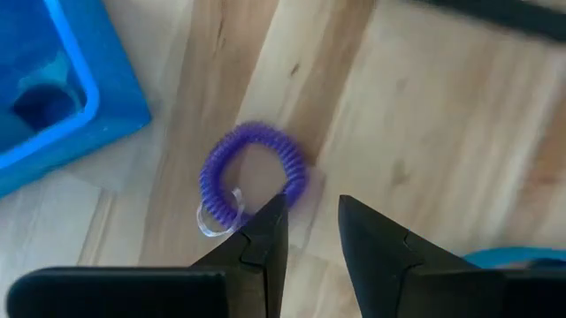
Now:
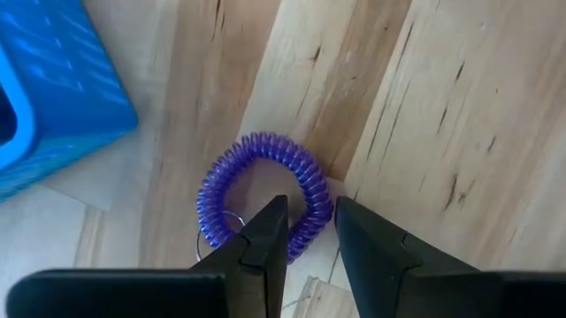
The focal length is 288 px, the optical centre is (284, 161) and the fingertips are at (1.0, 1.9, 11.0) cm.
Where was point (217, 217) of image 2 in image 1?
[217, 195]
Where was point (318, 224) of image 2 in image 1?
[296, 198]
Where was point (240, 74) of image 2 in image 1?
[235, 83]
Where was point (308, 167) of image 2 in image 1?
[289, 151]
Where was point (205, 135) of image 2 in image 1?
[206, 129]
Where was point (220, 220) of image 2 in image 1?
[220, 197]
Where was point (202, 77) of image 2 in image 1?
[206, 85]
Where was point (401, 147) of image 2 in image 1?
[359, 139]
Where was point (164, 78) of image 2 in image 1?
[174, 86]
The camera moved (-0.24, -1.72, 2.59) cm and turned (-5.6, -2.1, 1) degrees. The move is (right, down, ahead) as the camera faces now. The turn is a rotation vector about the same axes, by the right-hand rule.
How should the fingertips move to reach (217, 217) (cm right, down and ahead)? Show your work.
Same point in image 1: (217, 195)
Lens distortion: small
Without the rotation = (217, 195) rotated by (5.6, 2.1, -1) degrees = (229, 168)
Disparity in y = 168 - 217 = -49 px
Pixels from centre = 168 - 161 = 7 px
Depth = (focal length * move down - pixels from centre * move ahead) / disparity = (288 * (-1.72) - 7 * 2.59) / (-49) = (-495.36 - 18.13) / (-49) = -513.49 / (-49) = 10.5 cm
Right of the camera = (x - centre x) * depth / focal length = (217 - 284) * 10.5 / 288 = -2.4 cm
Down from the camera = (y - centre y) * depth / focal length = (217 - 161) * 10.5 / 288 = 2.0 cm
Offset = (right, down, depth) - fingertips = (-2.4, 2.0, 10.5) - (1.0, 1.9, 11.0) = (-3.4, 0.1, -0.5) cm
Between the fingers? maybe
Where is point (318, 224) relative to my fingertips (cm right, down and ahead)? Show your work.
Same point in image 1: (296, 198)
Lens distortion: small
Without the rotation = (296, 198) rotated by (5.6, 2.1, -1) degrees = (307, 169)
Disparity in y = 169 - 224 = -55 px
Pixels from centre = 169 - 161 = 8 px
Depth = (focal length * move down - pixels from centre * move ahead) / disparity = (288 * (-1.72) - 8 * 2.59) / (-55) = (-495.36 - 20.72) / (-55) = -516.08 / (-55) = 9.4 cm
Right of the camera = (x - centre x) * depth / focal length = (318 - 284) * 9.4 / 288 = 1.1 cm
Down from the camera = (y - centre y) * depth / focal length = (224 - 161) * 9.4 / 288 = 2.1 cm
Offset = (right, down, depth) - fingertips = (1.1, 2.1, 9.4) - (1.0, 1.9, 11.0) = (0.1, 0.2, -1.6) cm
Between the fingers? yes
